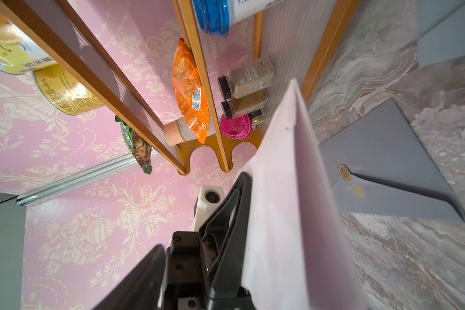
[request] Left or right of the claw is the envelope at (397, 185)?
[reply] right
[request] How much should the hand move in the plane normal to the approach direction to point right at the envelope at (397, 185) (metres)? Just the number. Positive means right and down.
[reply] [0.179, 0.024]
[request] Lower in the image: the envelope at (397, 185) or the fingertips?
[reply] the fingertips
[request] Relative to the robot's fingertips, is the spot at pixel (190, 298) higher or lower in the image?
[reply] lower
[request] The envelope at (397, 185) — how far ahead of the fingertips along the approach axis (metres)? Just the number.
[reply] 0.094
